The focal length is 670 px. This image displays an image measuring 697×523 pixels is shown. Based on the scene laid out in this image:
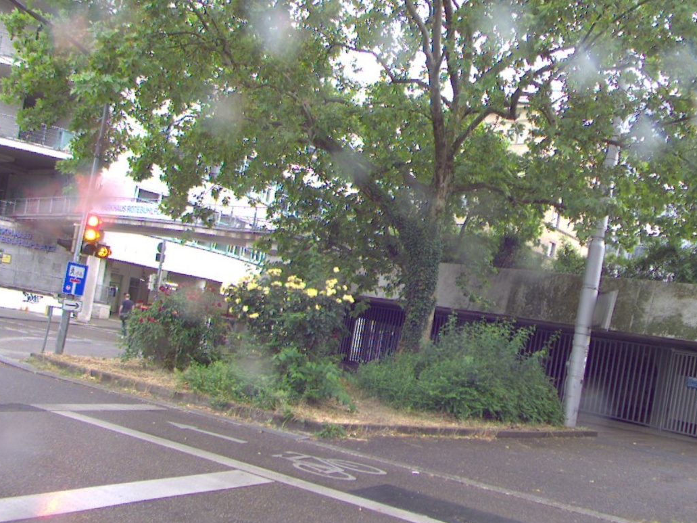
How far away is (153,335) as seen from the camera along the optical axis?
13.4 metres

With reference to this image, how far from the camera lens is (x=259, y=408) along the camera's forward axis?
33.7 feet

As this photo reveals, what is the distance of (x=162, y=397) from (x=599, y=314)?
30.5ft

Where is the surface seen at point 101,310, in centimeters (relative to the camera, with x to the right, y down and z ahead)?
(-1432, 290, 4066)

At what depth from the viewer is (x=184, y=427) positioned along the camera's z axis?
8.93m

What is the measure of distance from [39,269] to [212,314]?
99.5ft

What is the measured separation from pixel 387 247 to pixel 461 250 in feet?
7.70

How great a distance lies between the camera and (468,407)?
1214 centimetres

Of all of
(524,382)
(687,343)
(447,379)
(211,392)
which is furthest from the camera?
(687,343)

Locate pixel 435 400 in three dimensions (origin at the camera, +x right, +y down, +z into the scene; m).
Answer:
(1.67, 2.54, 12.41)

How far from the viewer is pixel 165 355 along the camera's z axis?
13863 mm

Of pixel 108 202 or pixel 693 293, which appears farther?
pixel 108 202

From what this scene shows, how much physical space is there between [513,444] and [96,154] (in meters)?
11.4

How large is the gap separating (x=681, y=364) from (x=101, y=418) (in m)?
16.5

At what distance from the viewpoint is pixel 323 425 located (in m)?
9.35

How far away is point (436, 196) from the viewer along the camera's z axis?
53.9 ft

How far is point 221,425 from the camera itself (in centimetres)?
956

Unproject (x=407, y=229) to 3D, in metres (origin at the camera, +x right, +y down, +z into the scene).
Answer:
(1.47, -0.74, 16.37)

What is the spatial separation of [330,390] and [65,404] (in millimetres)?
3832

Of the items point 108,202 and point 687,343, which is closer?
point 687,343

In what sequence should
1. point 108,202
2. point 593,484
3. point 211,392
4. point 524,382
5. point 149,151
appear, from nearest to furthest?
point 593,484 → point 211,392 → point 524,382 → point 149,151 → point 108,202

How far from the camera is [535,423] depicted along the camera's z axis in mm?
13279

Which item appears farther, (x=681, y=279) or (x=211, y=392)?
(x=681, y=279)
